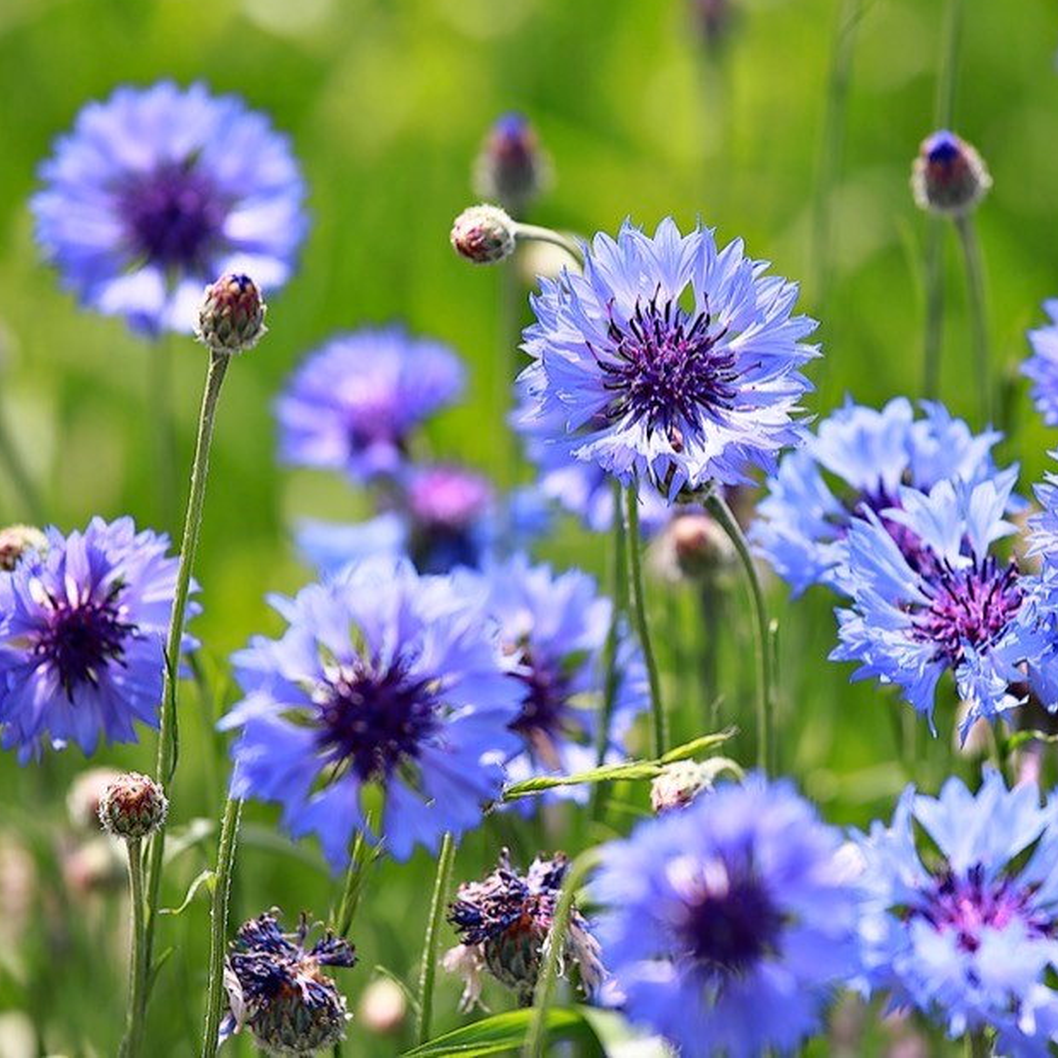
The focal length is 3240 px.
the point at (709,888) vs the point at (645,408) closest: the point at (709,888)
the blue cornflower @ (376,710) vs the point at (74,251) closest: the blue cornflower @ (376,710)
depth reading for the point at (749,316): 456 millimeters
real distance the point at (749,316) to the blue cornflower @ (376,710): 77 millimeters
